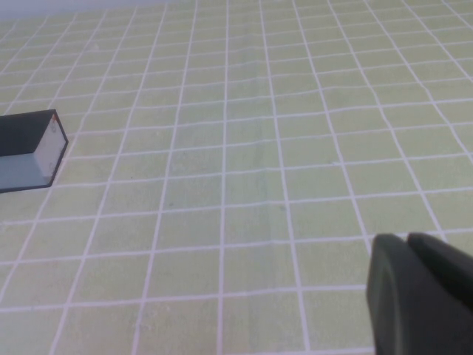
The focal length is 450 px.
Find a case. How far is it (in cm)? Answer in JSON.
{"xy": [29, 151], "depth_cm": 37.3}
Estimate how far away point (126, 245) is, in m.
0.34
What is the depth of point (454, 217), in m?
0.32
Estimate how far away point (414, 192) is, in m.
0.34
